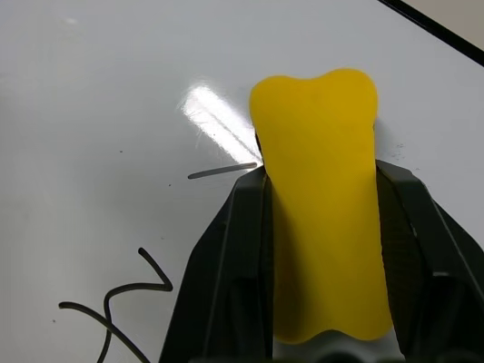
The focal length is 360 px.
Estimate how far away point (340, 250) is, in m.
0.086
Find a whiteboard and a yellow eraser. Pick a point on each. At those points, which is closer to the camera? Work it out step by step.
Whiteboard: at (83, 120), depth: about 12.9 cm
Yellow eraser: at (312, 122), depth: about 9.4 cm
Compare the depths: 9.4 < 12.9
Closer to the camera: yellow eraser
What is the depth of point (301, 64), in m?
0.124
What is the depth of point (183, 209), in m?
0.116
